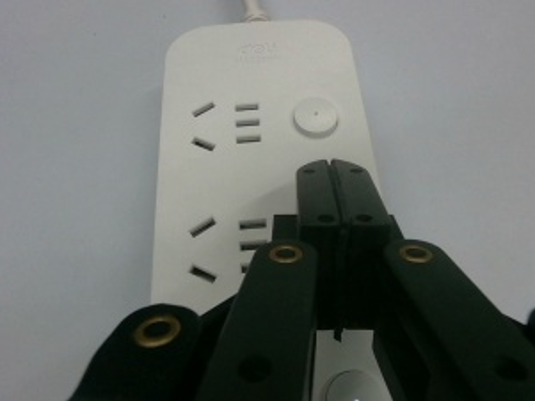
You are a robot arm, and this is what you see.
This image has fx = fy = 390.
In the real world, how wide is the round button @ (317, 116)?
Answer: 0.014 meters
